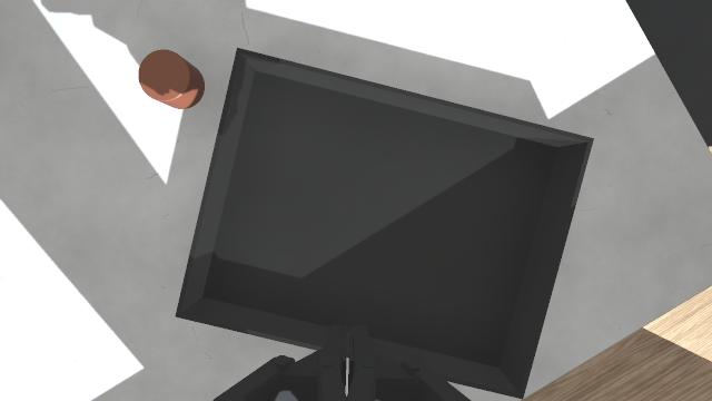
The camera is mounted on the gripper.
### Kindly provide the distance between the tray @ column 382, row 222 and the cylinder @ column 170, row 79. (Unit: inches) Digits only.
6.6

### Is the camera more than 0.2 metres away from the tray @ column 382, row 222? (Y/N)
Y

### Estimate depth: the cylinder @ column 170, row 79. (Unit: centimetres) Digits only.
23.5

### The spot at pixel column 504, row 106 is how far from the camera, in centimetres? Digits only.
26.4

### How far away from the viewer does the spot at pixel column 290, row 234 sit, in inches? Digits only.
10.4

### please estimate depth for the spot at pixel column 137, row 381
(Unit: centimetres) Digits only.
26.9

